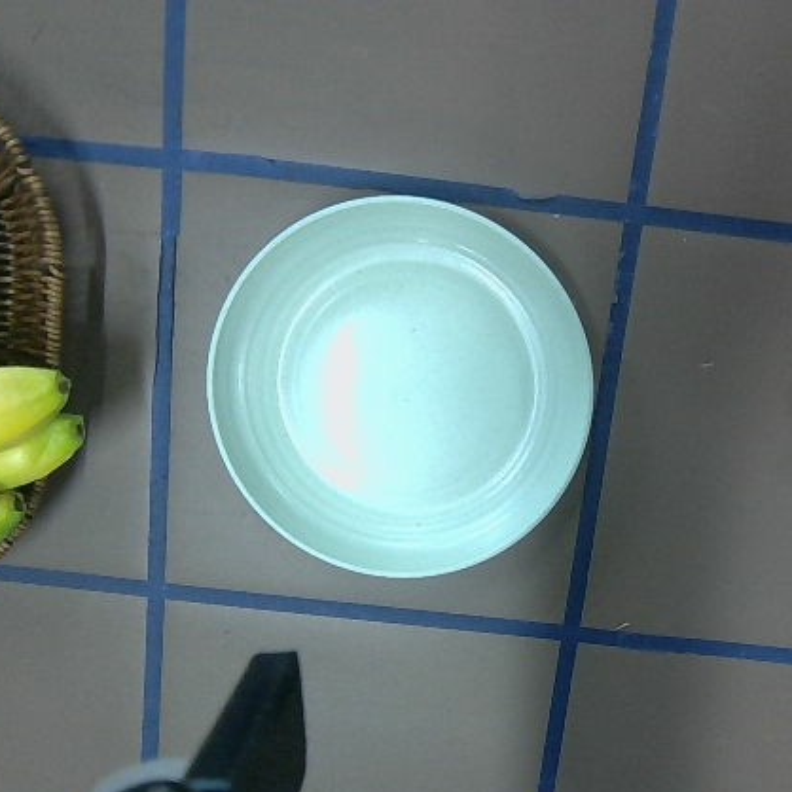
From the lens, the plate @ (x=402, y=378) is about 46.7 cm away.
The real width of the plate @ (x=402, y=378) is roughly 19.7 cm.
